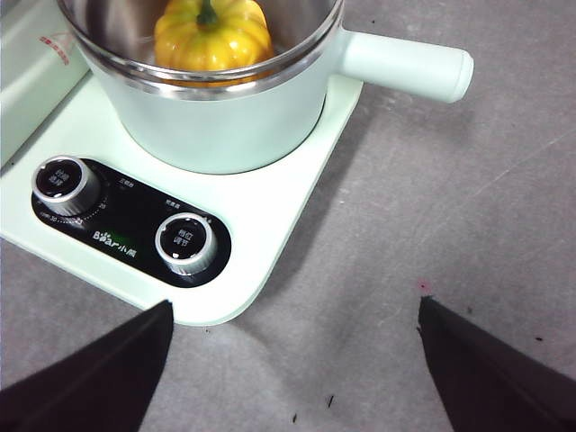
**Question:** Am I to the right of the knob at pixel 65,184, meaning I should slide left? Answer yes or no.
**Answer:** yes

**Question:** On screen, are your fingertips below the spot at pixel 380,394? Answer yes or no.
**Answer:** no

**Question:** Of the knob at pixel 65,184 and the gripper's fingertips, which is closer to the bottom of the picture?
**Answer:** the gripper's fingertips

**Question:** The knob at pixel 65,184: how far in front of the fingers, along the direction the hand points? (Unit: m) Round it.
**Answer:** around 0.13 meters

